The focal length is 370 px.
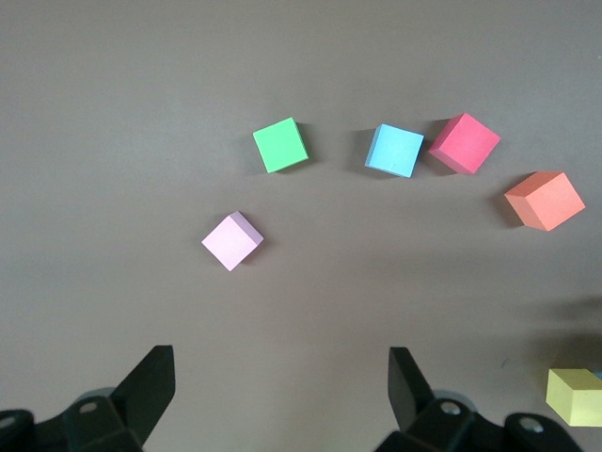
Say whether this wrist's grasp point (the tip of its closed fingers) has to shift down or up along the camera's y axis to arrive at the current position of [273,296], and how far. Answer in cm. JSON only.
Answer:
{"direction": "down", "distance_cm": 4.8}

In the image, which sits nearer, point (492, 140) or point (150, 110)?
point (492, 140)

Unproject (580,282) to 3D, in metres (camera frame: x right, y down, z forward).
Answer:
(0.447, 0.085, 0.583)

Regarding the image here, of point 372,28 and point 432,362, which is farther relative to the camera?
point 432,362

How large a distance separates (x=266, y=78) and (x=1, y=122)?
438 mm

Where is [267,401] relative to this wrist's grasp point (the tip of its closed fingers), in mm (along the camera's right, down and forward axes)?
(-54, 242, 480)

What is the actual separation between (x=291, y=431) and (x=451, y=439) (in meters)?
0.643

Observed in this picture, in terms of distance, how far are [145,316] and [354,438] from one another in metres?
0.427

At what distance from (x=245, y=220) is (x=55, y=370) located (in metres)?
0.451

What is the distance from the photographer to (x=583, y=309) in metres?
0.590

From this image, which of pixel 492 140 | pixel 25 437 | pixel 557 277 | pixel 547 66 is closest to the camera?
pixel 25 437

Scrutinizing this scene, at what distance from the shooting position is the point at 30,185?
0.602 meters

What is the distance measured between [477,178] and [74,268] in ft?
2.238

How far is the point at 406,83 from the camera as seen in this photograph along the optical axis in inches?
21.54

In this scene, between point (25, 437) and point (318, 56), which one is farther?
point (318, 56)

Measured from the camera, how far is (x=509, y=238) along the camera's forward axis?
57.7 centimetres

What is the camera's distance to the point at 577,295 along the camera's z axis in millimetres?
587

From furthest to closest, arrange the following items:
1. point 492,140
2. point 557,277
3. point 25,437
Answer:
point 557,277, point 492,140, point 25,437

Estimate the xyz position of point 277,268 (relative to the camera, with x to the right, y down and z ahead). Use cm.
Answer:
(-4.3, 6.4, 60.5)

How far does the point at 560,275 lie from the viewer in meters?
0.583

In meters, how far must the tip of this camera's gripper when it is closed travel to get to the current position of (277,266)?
0.441

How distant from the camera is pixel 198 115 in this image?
1.870ft

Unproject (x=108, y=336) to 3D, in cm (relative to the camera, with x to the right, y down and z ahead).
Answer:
(-34.5, 18.8, 63.9)

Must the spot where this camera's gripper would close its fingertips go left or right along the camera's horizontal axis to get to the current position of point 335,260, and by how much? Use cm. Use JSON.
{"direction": "right", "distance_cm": 6.2}

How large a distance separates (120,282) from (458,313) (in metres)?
0.572

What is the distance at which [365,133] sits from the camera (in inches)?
22.14

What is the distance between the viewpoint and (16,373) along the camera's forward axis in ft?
2.159
